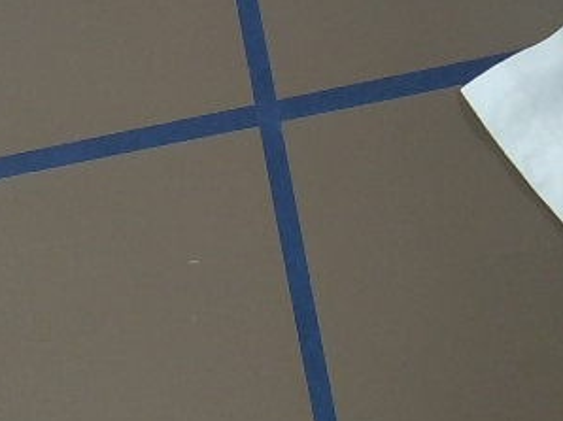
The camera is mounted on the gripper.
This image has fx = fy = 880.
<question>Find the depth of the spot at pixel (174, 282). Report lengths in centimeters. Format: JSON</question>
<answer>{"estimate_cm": 39.8}</answer>
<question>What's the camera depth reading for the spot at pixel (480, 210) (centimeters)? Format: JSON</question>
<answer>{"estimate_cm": 39.4}</answer>
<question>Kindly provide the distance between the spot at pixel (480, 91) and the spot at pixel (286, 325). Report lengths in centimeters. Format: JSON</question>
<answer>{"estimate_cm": 13.5}</answer>
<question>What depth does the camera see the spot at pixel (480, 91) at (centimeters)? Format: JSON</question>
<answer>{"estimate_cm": 39.4}</answer>
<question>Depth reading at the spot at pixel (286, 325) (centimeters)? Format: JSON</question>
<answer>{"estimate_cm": 39.5}</answer>
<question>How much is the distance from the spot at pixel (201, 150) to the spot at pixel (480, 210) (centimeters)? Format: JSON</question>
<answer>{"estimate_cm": 12.8}</answer>
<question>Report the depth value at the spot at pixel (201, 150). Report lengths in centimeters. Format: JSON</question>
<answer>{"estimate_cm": 40.1}</answer>
